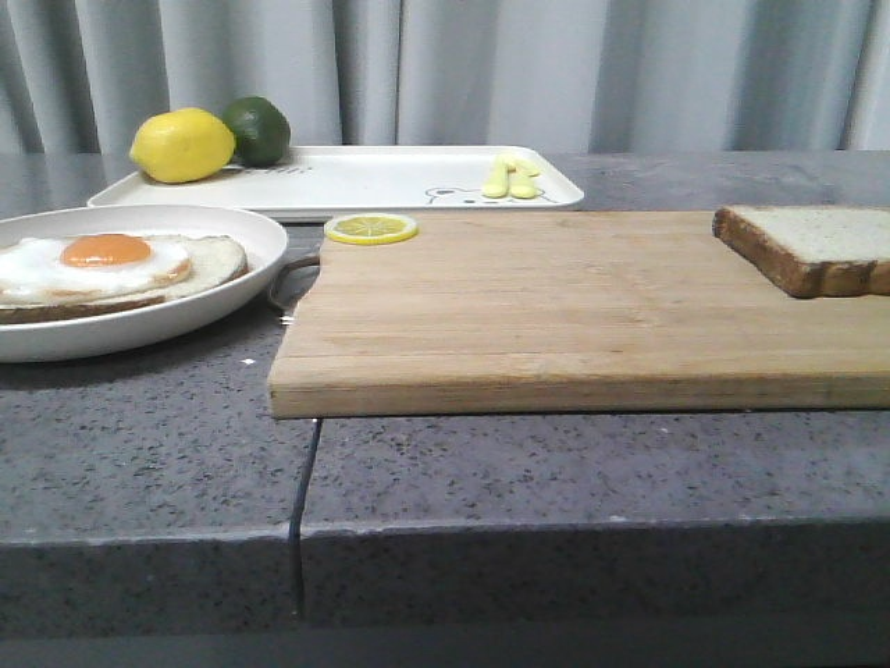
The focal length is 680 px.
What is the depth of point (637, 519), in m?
0.210
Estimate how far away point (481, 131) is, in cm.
84.7
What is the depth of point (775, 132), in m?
0.865
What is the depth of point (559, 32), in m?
0.774
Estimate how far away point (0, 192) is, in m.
0.783
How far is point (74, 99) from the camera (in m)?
0.854
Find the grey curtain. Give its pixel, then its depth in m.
(78, 77), 0.852 m
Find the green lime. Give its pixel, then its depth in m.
(260, 127), 0.656 m
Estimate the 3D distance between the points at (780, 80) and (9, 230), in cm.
84.6
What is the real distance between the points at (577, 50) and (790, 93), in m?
0.281
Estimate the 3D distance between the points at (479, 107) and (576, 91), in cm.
12.0
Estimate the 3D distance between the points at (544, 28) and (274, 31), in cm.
30.2
